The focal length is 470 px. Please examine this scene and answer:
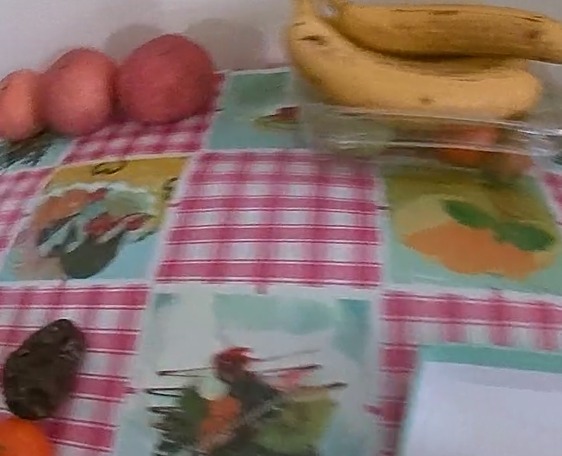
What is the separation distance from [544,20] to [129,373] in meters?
0.34

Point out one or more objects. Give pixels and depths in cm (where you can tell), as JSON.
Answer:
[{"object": "orange tangerine", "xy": [13, 454], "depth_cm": 16.2}, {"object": "clear dish", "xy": [435, 135]}]

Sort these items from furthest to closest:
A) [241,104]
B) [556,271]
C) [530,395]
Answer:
[241,104], [556,271], [530,395]

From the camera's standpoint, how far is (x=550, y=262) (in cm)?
23.7

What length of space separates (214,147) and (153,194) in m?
0.06

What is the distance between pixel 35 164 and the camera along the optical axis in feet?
1.19

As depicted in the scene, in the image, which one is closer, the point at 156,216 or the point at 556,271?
the point at 556,271

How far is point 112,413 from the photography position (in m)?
0.20

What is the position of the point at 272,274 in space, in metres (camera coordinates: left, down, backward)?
(0.004, 0.025, -0.247)

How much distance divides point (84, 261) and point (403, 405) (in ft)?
0.66

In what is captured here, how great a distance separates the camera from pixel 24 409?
0.18 meters

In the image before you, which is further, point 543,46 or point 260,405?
point 543,46

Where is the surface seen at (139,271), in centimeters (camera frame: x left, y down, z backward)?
(8.1, 2.4, -26.0)

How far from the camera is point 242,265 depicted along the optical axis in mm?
253

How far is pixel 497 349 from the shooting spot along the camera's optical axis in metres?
0.18

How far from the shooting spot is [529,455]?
169mm

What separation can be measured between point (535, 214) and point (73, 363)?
0.28 m

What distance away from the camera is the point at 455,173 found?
297 mm
